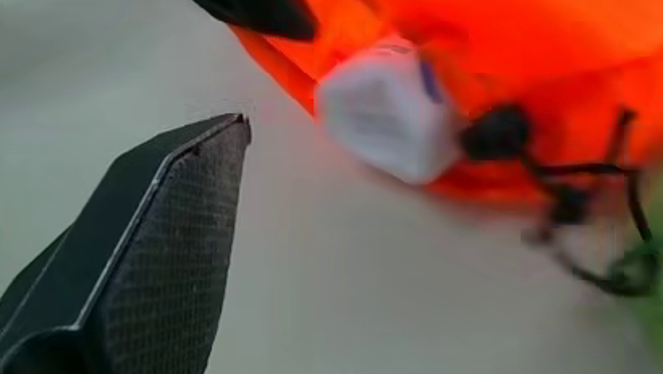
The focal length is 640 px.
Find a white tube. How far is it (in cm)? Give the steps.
Position in the image: (384, 107)
Edges: (350, 59), (432, 182)
Size in the image = √((432 − 350)² + (182 − 59)²) = 148 px
Physical size ≈ 4.0 cm
Distance = focal length × physical size / size in the image = 640 × 4.0 / 148 = 17.3 cm
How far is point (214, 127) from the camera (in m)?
0.089
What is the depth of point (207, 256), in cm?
8.1
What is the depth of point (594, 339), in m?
0.152
